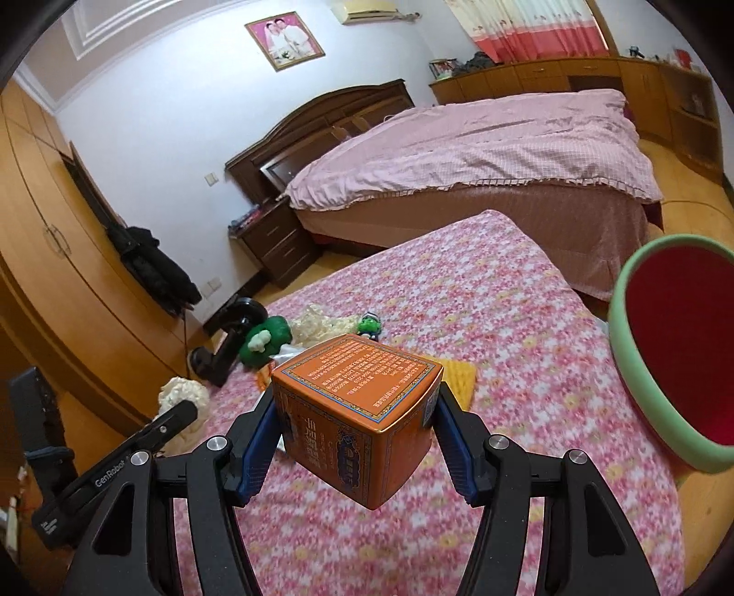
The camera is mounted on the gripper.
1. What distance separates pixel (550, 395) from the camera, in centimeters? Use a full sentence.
The distance between the camera and pixel (550, 395) comes out to 17.4 centimetres.
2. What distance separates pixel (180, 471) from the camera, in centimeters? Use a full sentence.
The distance between the camera and pixel (180, 471) comes out to 6.4 centimetres.
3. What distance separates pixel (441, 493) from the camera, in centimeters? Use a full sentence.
The distance between the camera and pixel (441, 493) comes out to 16.8 centimetres.
